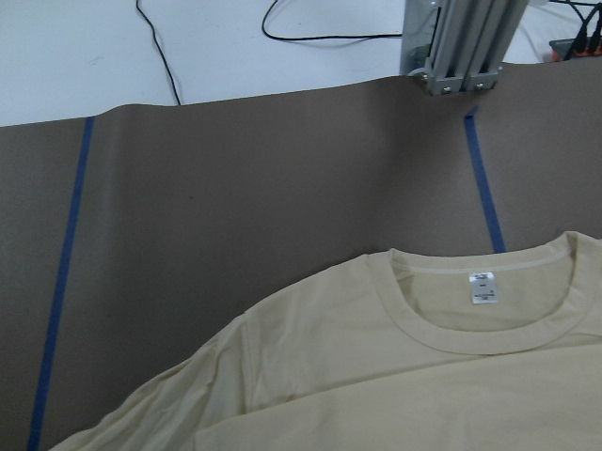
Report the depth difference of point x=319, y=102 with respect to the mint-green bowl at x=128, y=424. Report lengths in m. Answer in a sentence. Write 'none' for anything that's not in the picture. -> none
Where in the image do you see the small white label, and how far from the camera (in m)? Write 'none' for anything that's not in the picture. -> x=482, y=288, 0.364 metres
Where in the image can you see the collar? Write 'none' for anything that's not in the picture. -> x=489, y=334
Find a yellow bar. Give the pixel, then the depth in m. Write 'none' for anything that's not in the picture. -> none
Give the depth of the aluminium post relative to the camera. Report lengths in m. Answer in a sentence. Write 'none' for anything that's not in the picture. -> In camera coordinates, the aluminium post has a depth of 0.390 metres.
